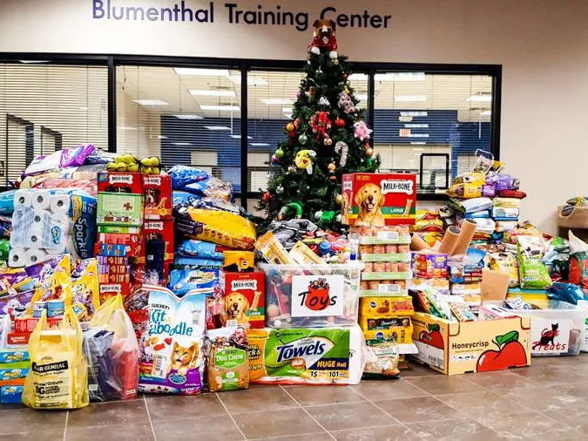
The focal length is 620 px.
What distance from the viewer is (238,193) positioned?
19.8 feet

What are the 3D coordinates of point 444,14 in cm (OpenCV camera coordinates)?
(149, -204, 604)

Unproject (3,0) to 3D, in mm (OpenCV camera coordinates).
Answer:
(-2694, -2045, 5804)

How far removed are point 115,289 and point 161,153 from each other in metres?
2.41

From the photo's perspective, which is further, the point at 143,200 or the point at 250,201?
the point at 250,201

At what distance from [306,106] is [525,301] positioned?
93.7 inches

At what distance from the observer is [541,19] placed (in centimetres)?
613

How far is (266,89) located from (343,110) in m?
1.23

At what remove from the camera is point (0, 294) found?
3980mm

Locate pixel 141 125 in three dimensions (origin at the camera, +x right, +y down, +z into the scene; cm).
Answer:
(-148, -93, 603)

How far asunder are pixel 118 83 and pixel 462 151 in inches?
136

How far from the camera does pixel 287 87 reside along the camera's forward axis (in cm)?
613

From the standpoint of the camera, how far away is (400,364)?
13.1 feet

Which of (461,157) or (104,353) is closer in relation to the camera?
(104,353)

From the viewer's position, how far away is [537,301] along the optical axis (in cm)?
488

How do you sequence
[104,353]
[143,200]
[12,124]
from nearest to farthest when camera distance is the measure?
[104,353]
[143,200]
[12,124]

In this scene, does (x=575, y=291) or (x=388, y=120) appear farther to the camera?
(x=388, y=120)

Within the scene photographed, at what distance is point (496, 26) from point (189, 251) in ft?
12.8

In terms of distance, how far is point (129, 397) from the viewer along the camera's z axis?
3.34 meters

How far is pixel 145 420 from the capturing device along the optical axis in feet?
9.83

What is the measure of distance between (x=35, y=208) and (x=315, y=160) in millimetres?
2146

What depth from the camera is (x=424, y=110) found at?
6167mm

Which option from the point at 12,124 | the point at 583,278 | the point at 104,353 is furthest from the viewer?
the point at 12,124
